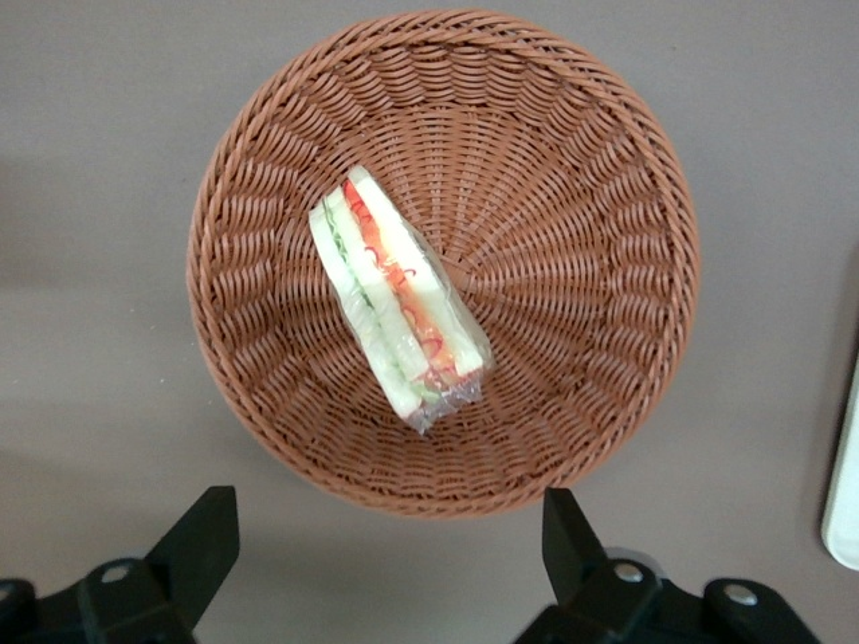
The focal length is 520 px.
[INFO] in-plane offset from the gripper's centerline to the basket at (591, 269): 4.6 inches right, 2.4 inches up
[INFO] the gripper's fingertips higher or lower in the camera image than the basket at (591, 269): lower
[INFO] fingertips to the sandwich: 4.1 inches
